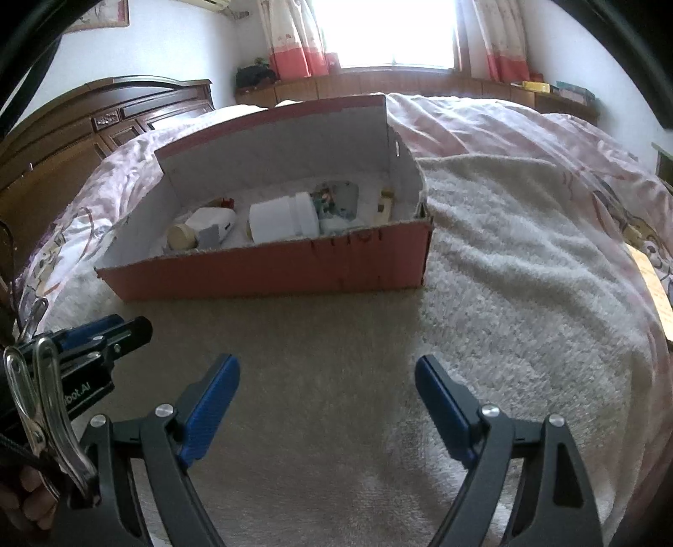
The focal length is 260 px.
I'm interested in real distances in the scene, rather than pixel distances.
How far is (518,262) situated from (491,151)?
210mm

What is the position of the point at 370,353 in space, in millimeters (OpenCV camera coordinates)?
(25, 36, 137)

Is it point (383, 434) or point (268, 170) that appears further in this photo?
point (268, 170)

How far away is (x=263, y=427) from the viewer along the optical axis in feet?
0.392

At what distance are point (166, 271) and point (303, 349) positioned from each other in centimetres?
11.0

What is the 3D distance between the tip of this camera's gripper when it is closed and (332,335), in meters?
0.021

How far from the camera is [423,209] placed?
0.416ft

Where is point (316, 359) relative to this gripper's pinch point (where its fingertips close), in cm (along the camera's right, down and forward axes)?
(-0.6, 0.4, 1.2)

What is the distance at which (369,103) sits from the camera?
196 mm

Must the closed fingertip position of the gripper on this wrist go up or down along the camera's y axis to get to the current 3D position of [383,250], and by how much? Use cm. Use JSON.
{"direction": "up", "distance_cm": 5.7}

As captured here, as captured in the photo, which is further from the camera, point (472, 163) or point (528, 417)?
point (472, 163)

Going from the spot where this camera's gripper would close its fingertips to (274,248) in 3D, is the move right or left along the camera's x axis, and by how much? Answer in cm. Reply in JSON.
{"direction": "left", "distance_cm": 2.9}

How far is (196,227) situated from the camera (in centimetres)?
21.1

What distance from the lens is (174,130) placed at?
2.183ft

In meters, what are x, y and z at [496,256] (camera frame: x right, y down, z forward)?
(0.127, -0.023, 0.161)

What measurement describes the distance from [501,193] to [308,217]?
0.672ft

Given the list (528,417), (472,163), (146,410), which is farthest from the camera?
(472,163)

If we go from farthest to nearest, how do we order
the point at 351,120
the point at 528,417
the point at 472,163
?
the point at 472,163
the point at 351,120
the point at 528,417

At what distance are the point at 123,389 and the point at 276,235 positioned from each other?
170 millimetres

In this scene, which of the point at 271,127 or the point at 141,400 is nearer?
the point at 141,400

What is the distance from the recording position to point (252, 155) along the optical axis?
9.85 inches

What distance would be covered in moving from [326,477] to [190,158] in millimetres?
328

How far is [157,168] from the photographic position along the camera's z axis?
50.8cm

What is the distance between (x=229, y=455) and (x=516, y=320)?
0.186 m

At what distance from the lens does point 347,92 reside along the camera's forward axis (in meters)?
1.765

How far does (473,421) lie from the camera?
0.064m

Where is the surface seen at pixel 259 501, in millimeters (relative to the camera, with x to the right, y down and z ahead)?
(-33, 107, 93)
